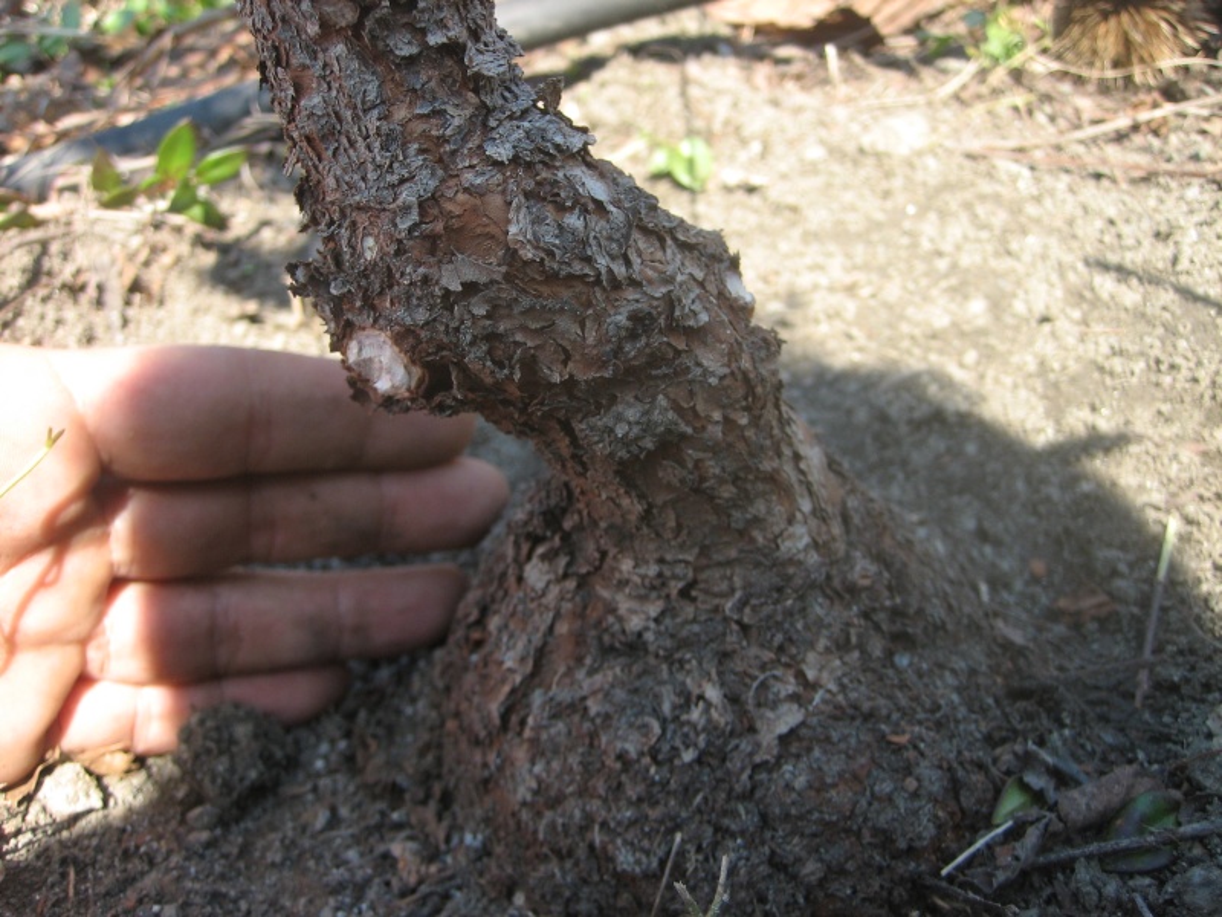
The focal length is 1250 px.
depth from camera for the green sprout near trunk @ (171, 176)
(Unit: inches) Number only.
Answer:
14.2
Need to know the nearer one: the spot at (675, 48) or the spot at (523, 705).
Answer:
spot at (523, 705)
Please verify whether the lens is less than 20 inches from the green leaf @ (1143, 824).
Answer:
yes
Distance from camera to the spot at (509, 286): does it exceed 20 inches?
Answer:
no
